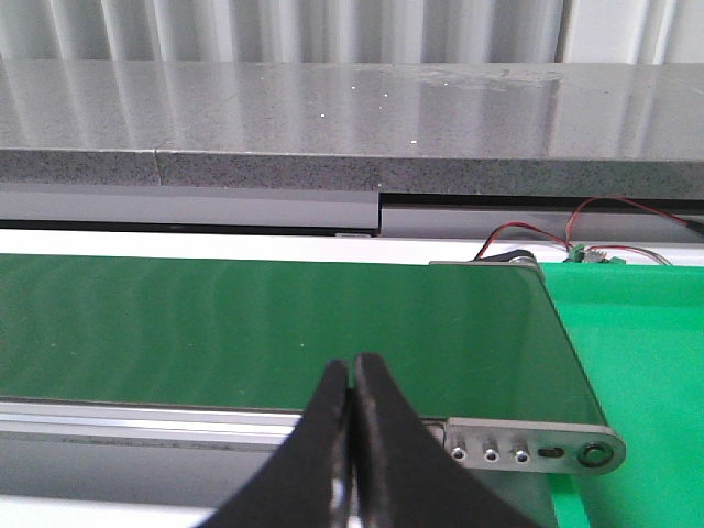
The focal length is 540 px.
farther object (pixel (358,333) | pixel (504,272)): pixel (504,272)
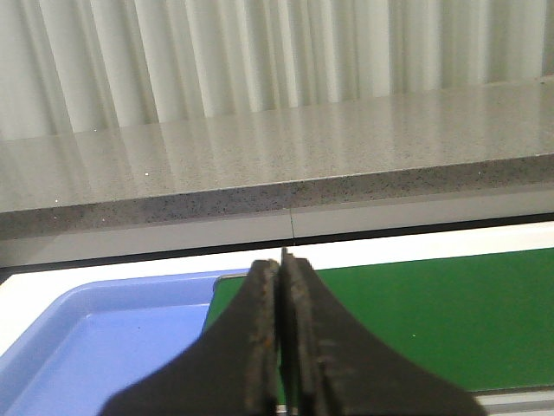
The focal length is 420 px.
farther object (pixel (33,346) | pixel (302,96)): pixel (302,96)
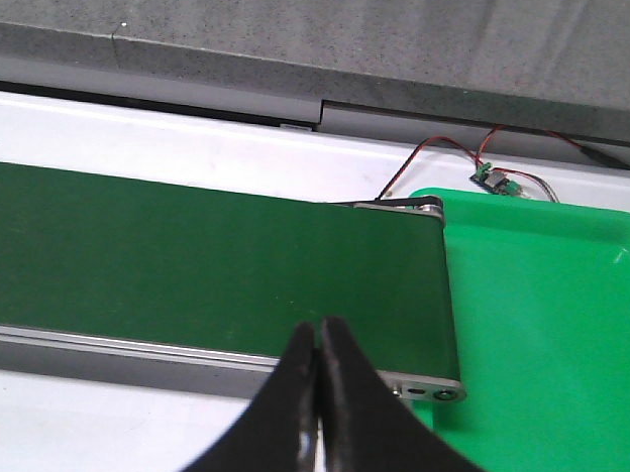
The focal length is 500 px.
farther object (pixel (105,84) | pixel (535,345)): pixel (105,84)
